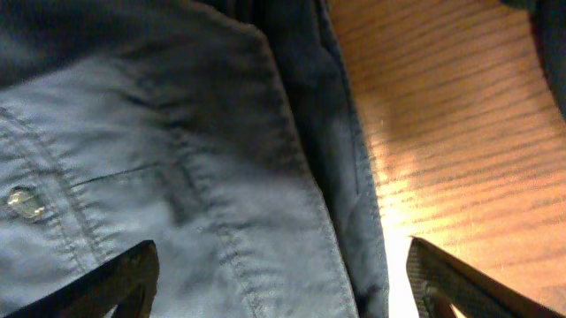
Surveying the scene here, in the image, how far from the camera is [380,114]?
4.08 inches

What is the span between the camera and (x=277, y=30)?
0.316ft

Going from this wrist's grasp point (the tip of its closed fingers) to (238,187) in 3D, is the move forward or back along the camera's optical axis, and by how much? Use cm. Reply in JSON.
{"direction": "forward", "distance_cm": 2.0}

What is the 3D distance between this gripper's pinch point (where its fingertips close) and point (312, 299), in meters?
0.04

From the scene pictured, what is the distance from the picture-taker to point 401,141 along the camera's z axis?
107mm

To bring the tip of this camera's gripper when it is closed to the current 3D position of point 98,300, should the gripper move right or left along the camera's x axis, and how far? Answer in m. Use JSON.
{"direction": "left", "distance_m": 0.043}

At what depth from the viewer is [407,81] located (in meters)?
0.10

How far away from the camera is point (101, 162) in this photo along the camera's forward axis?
4.49 inches

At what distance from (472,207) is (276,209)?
7.9 centimetres

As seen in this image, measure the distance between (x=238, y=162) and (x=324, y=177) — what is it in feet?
0.11

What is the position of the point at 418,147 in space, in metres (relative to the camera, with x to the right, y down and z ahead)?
(0.052, -0.004, 0.107)

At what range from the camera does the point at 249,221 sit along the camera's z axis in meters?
0.12

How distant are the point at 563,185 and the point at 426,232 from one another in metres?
0.05

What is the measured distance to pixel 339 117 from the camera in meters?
0.10

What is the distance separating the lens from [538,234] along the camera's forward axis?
0.376ft

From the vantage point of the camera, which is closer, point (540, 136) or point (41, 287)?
point (540, 136)

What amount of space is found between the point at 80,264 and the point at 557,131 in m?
0.19

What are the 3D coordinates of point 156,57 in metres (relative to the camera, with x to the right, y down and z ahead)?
(-0.044, -0.036, 0.102)

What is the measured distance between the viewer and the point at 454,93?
98 millimetres

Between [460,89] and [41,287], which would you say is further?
[41,287]

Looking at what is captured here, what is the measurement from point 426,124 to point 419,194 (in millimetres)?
30

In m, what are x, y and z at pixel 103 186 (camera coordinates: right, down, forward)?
(-0.072, 0.012, 0.117)

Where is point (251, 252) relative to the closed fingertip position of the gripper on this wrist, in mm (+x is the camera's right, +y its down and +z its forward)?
(-12, 5, 25)

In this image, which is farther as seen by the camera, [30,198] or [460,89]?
[30,198]
